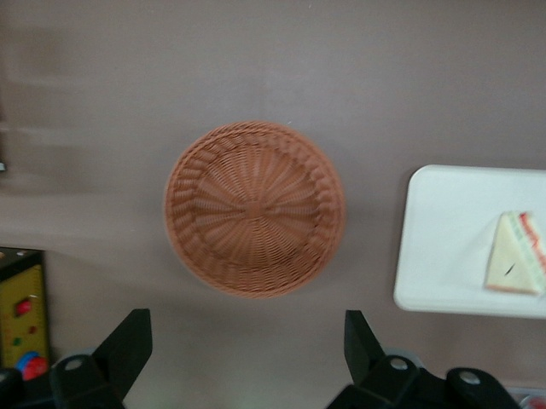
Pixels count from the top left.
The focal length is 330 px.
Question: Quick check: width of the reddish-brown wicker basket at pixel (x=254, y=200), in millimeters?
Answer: Around 289 millimeters across.

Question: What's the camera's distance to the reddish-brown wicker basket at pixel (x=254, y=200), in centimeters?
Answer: 56.8 centimeters, roughly.

